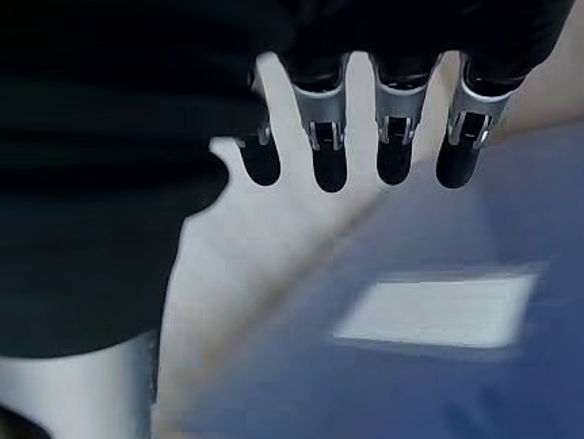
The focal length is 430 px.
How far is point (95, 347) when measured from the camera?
0.06 metres

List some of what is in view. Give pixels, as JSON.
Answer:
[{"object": "blue folder", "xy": [550, 367]}]

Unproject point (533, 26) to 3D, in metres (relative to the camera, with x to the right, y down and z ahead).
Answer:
(0.048, -0.038, 0.089)

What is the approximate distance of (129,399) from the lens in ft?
0.21

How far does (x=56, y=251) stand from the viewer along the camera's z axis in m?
0.05

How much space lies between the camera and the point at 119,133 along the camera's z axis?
0.05m

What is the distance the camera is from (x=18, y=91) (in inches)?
1.76

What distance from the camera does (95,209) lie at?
0.05 meters

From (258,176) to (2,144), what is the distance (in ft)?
0.43

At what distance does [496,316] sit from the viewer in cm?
20.7

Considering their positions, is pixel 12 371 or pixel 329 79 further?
pixel 329 79

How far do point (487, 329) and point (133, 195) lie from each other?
0.657 feet

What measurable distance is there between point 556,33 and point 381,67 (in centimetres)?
5.4

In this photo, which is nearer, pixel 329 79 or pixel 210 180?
pixel 210 180

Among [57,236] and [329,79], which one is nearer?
[57,236]

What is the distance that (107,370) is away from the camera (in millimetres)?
59

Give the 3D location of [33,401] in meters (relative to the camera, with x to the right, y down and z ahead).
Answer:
(-0.036, 0.025, 0.057)

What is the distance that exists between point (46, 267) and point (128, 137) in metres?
0.02
